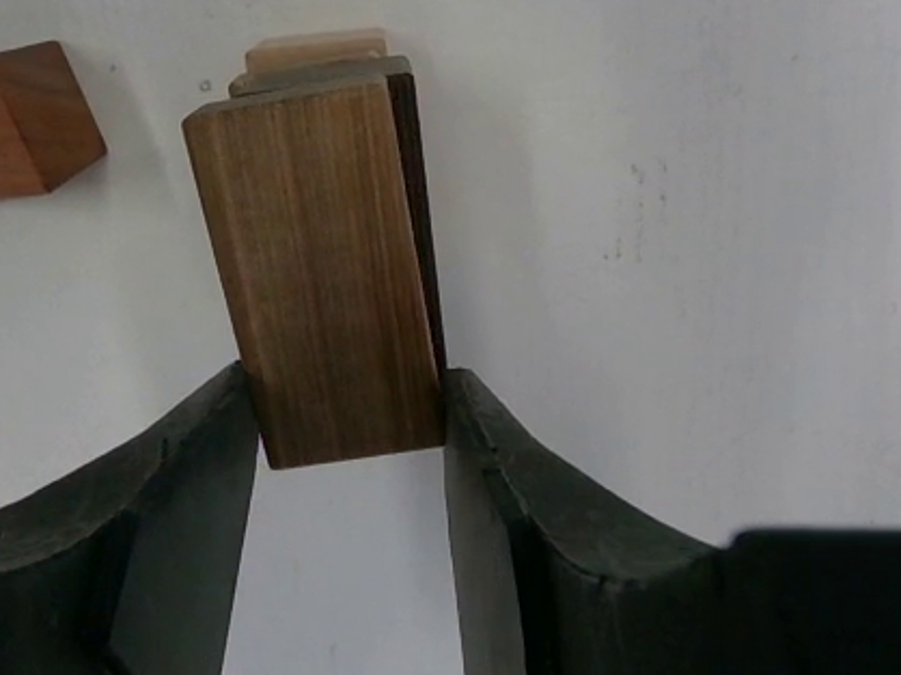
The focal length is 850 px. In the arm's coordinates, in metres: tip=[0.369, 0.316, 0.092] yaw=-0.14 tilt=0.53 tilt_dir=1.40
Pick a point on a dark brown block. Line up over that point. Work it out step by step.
Dark brown block: pixel (322, 262)
Spot straight below the gripper: (349, 383)
Offset right in the picture ≈ -0.003 m
Offset up in the picture ≈ 0.027 m
Picture right, in the arm's axes = (cos(yaw), sin(yaw)) = (cos(-0.14), sin(-0.14)) = (0.990, -0.140)
Picture up, in the arm's axes = (-sin(yaw), cos(yaw)) = (0.140, 0.990)
Move = offset right × picture right + offset up × picture up = -0.003 × (0.990, -0.140) + 0.027 × (0.140, 0.990) = (0.001, 0.027) m
Goal = tip + move = (0.369, 0.316) + (0.001, 0.027) = (0.370, 0.343) m
Length of the move = √(0.001² + 0.027²) = 0.027 m
Lined up already (within 0.02 m)? 0.027 ≥ 0.02, so no
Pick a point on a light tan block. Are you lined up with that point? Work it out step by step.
Light tan block: pixel (315, 48)
Spot straight below the gripper: (349, 383)
Offset right in the picture ≈ -0.008 m
Offset up in the picture ≈ 0.051 m
Picture right, in the arm's axes = (cos(yaw), sin(yaw)) = (cos(-0.14), sin(-0.14)) = (0.990, -0.140)
Picture up, in the arm's axes = (-sin(yaw), cos(yaw)) = (0.140, 0.990)
Move = offset right × picture right + offset up × picture up = -0.008 × (0.990, -0.140) + 0.051 × (0.140, 0.990) = (-0.001, 0.052) m
Goal = tip + move = (0.369, 0.316) + (-0.001, 0.052) = (0.368, 0.368) m
Length of the move = √((-0.001)² + 0.052²) = 0.052 m
Lined up (within 0.02 m)? 0.052 ≥ 0.02, so no
